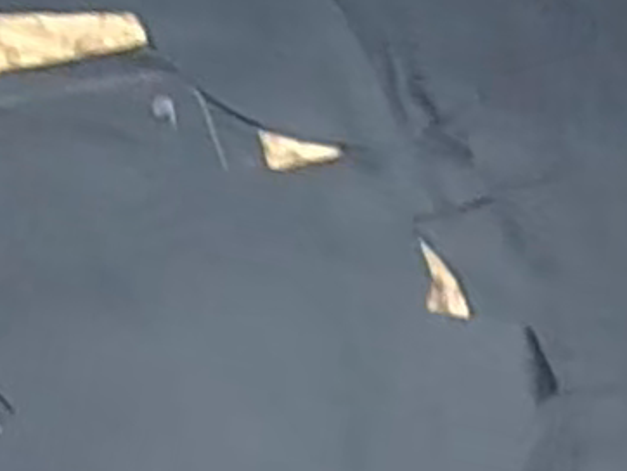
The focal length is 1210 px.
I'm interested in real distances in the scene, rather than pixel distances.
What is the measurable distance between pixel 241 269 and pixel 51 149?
0.079 metres

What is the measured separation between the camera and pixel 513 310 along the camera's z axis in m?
0.400

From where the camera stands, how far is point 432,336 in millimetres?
395

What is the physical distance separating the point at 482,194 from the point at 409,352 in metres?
0.064

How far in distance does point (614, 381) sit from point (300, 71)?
153 millimetres

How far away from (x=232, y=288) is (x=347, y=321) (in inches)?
1.54

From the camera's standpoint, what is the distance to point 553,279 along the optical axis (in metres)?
0.407

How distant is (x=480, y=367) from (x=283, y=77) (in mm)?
127

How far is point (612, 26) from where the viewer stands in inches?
17.99

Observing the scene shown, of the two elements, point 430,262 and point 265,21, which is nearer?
point 430,262

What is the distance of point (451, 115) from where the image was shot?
0.435 meters

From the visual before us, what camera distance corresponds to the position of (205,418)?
378 mm

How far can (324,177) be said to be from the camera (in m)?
0.419

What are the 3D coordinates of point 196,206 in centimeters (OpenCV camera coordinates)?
(-4.0, -1.0, 40.9)

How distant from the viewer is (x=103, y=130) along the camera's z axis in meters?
0.418

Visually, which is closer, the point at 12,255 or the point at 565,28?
the point at 12,255

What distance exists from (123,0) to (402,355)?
169 mm

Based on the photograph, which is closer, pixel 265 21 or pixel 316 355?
pixel 316 355

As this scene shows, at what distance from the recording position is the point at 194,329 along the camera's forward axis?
0.390m

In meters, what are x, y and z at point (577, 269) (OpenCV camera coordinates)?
(0.088, 0.011, 0.409)

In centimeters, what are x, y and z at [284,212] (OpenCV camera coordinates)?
(-1.0, -0.8, 41.1)
